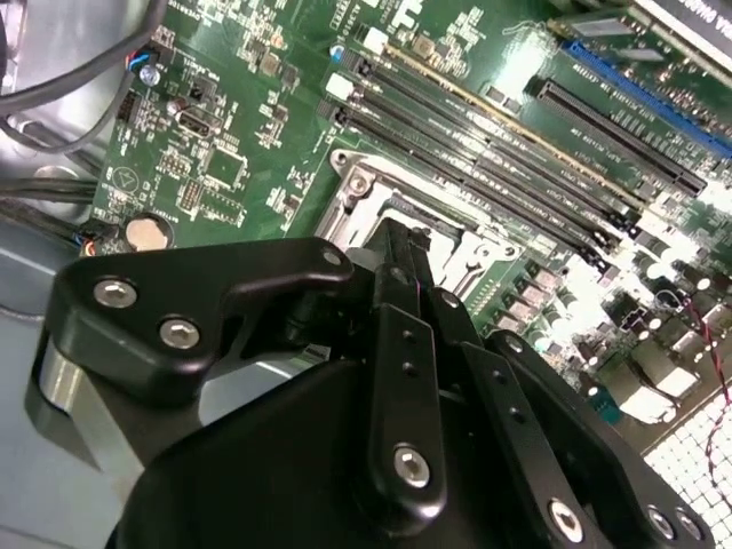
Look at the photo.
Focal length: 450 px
1. What distance separates point (657, 357) from the camera (mm)?
About 233 millimeters.
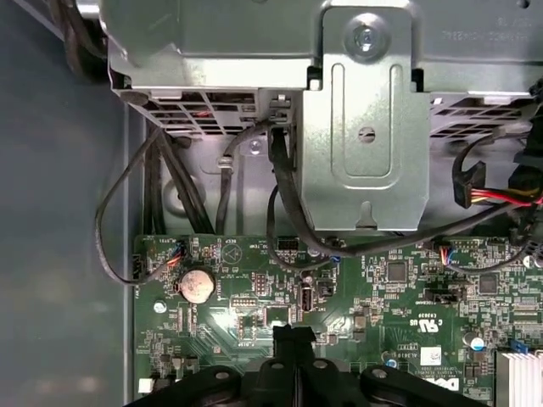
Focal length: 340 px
2. What distance separates point (257, 213) from the camera (mm)?
About 221 millimeters.
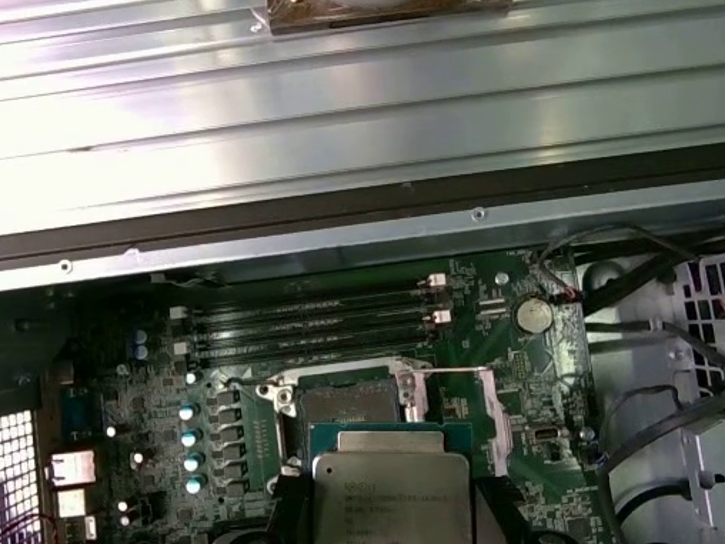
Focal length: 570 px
3. What distance separates point (497, 30) from the camera (mm)?
About 373 millimeters.
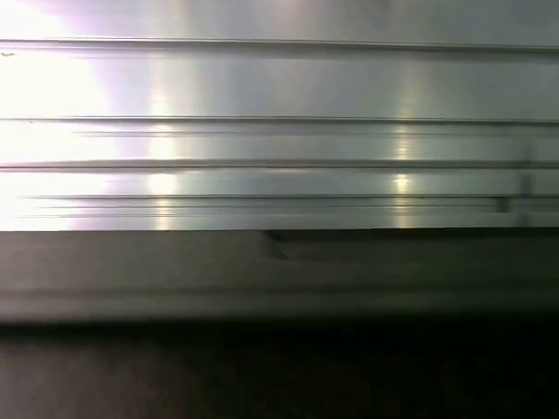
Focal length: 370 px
4. What distance separates point (76, 16) from the camera (mm)?
About 181 millimeters.
